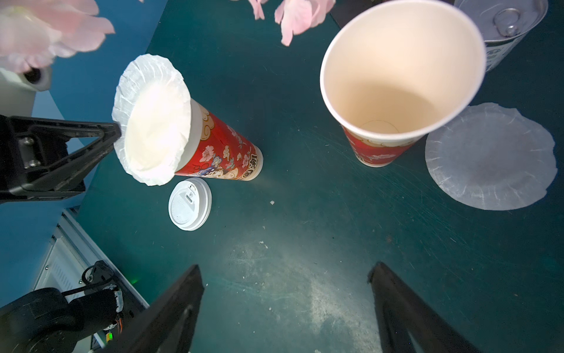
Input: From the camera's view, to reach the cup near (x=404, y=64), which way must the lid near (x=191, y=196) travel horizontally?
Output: right
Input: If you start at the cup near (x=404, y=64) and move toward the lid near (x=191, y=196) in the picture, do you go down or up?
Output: down
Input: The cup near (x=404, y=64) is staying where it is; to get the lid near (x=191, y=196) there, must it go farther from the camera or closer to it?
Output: closer
